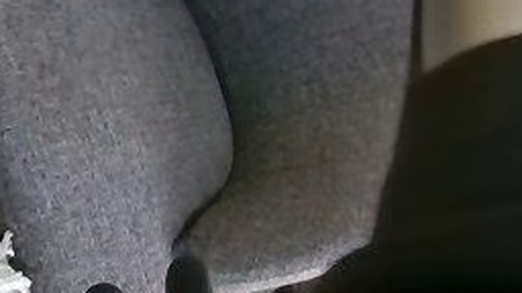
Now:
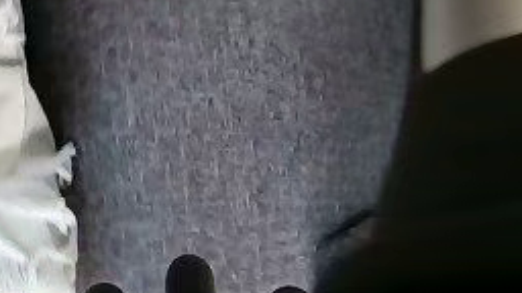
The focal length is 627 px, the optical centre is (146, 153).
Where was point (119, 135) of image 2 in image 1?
[44, 217]
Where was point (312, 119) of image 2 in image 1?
[152, 163]
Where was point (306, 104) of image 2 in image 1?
[146, 154]
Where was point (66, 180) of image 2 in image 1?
[11, 255]
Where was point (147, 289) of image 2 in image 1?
out of view
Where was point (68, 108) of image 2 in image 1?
out of view
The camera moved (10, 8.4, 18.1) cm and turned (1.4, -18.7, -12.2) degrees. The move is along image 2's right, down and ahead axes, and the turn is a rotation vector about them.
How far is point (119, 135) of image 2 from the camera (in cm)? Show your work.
Same point in image 1: (44, 217)
Lens distortion: small
Without the rotation = (44, 217) rotated by (-1.4, 18.7, 12.2) degrees = (236, 231)
Disparity in x = 236 - 119 = 117 px
Pixels from centre = 236 - 146 = 90 px
Depth = (focal length * move right - pixels from centre * move ahead) / disparity = (627 * 10 - 90 * 18.1) / 117 = (6270 - 1629) / 117 = 4641 / 117 = 39.7 cm
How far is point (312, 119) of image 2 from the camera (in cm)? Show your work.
Same point in image 1: (152, 163)
Lens distortion: small
Without the rotation = (152, 163) rotated by (-1.4, 18.7, 12.2) degrees = (359, 203)
Disparity in y = 203 - 119 = 84 px
Pixels from centre = 203 - 153 = 50 px
Depth = (focal length * move down - pixels from centre * move ahead) / disparity = (627 * 8.4 - 50 * 18.1) / 84 = (5266.8 - 905) / 84 = 4361.8 / 84 = 51.9 cm
